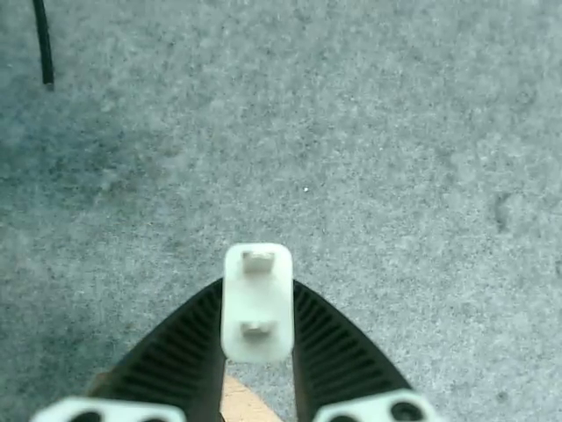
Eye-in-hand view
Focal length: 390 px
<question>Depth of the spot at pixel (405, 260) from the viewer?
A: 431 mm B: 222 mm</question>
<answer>B</answer>
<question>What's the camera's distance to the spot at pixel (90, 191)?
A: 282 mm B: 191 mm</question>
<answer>B</answer>
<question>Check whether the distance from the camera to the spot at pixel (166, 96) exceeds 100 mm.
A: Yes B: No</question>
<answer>A</answer>
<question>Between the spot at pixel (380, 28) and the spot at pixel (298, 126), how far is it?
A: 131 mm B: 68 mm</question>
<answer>B</answer>
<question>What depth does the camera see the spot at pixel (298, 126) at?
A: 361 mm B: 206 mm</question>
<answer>B</answer>
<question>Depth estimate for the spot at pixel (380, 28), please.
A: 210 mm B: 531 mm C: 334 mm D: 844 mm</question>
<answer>A</answer>
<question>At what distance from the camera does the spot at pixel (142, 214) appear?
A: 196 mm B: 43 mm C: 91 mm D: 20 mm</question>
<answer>A</answer>
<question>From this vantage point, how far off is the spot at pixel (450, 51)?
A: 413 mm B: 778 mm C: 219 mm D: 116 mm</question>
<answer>C</answer>
